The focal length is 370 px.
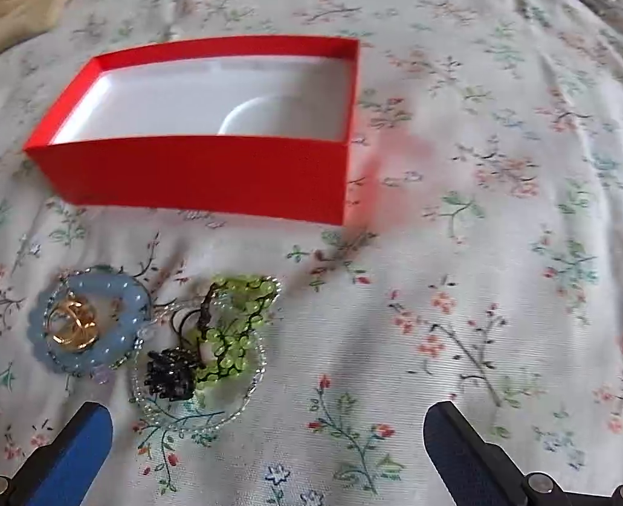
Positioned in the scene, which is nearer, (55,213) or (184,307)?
(184,307)

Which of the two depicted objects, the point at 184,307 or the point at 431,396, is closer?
the point at 431,396

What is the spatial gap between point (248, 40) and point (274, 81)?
0.032 m

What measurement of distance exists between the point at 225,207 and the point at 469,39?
25.8cm

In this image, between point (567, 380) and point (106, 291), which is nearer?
point (567, 380)

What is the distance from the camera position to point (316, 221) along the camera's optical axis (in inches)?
7.34

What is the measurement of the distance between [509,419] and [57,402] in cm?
21.6

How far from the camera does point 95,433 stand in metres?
0.081

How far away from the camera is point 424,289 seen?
16.1cm

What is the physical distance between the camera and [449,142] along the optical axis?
210 millimetres

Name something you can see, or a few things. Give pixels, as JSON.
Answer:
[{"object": "pale blue bead bracelet", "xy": [129, 328]}]

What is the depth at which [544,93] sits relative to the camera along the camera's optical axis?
23.3cm

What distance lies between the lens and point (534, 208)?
182 millimetres

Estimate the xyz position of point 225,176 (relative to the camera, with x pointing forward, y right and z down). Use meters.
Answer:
(0.166, -0.039, -0.036)

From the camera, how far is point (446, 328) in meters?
0.153

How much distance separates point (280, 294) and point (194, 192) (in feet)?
0.221

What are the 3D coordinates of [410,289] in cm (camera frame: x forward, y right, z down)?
(16.2, 4.5, 1.6)

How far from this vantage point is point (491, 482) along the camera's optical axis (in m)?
0.064
